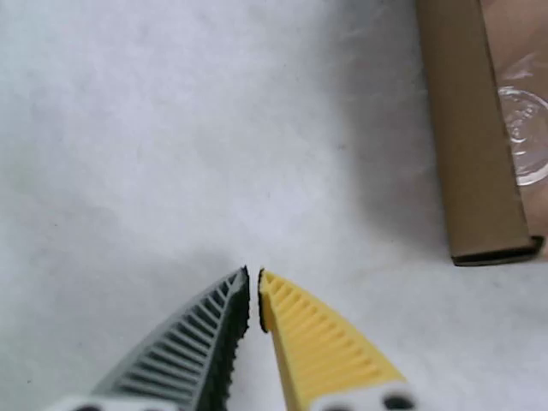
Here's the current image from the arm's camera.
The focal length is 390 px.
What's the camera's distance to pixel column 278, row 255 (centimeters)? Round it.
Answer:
around 17 cm
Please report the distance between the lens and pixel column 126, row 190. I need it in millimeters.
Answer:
around 175 mm
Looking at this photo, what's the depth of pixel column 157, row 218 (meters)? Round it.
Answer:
around 0.17 m
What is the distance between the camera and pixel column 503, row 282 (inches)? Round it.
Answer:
around 6 in
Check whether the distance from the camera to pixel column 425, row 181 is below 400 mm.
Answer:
yes
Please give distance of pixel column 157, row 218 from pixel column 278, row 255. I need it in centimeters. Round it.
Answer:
around 6 cm
